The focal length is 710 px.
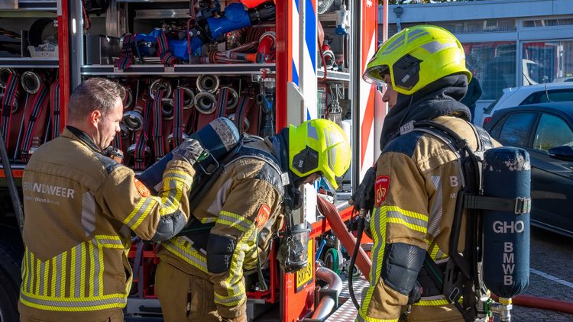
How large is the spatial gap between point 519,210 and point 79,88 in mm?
1865

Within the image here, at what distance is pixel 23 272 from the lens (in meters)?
3.17

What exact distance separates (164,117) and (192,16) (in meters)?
0.72

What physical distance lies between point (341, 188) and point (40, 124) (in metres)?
2.16

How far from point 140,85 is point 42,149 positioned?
2.11 metres

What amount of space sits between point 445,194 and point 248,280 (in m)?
1.82

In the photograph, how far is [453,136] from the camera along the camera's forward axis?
262 centimetres

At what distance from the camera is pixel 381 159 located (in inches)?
103

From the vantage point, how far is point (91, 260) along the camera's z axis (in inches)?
118

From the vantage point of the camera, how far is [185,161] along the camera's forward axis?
11.1ft

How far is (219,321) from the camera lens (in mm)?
3601

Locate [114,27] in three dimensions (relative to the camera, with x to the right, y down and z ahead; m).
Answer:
(-1.26, -0.98, 5.24)

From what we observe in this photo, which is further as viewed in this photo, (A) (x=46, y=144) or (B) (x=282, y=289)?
(B) (x=282, y=289)

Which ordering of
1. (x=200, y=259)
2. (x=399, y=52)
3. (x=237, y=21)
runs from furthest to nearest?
(x=237, y=21) > (x=200, y=259) > (x=399, y=52)

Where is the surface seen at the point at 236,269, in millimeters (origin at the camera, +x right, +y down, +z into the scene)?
(-238, 519, 3401)

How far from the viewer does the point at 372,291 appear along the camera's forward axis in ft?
7.98

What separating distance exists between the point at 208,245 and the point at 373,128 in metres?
2.46

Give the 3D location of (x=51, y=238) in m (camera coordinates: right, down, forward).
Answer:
(-0.98, 0.32, 2.97)

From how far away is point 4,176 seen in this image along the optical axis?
451cm

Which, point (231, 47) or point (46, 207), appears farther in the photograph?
point (231, 47)

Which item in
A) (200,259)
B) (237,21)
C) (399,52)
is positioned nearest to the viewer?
(399,52)

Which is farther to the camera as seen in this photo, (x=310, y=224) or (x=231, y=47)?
(x=231, y=47)

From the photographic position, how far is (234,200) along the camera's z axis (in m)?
3.43
